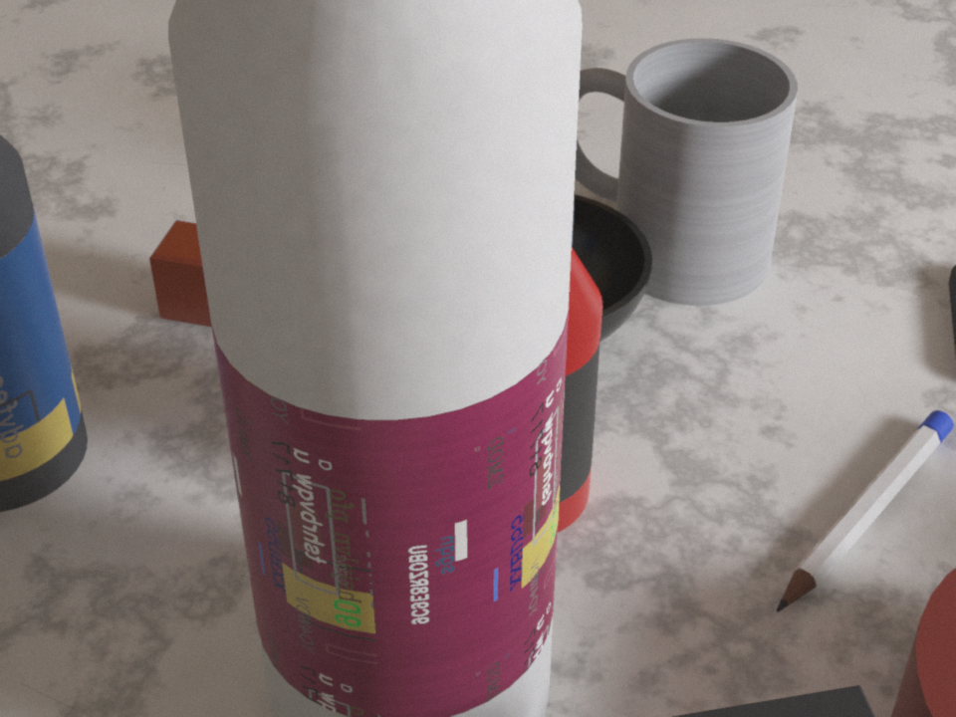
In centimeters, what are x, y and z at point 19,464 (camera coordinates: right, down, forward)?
(-15.8, 3.7, 52.1)

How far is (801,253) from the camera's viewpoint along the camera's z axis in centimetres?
64.3

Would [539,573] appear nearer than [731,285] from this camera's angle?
Yes

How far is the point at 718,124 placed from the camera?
0.561 metres

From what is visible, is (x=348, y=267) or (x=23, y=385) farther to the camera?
(x=23, y=385)

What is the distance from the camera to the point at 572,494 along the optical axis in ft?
1.690

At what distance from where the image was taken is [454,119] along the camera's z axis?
293 millimetres

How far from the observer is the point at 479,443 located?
1.160 ft

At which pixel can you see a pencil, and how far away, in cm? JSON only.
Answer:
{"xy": [866, 507], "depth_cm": 51.9}

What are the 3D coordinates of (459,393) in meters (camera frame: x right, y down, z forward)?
(-0.004, 0.008, 0.340)

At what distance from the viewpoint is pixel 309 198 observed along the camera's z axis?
30.3cm

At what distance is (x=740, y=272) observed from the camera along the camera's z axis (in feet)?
2.002

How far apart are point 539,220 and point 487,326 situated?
26 mm

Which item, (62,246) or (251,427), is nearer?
(251,427)

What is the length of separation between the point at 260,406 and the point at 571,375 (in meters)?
0.148

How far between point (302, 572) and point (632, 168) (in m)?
0.268

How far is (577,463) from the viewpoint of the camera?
50.7 cm

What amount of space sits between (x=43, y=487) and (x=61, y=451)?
0.046 feet
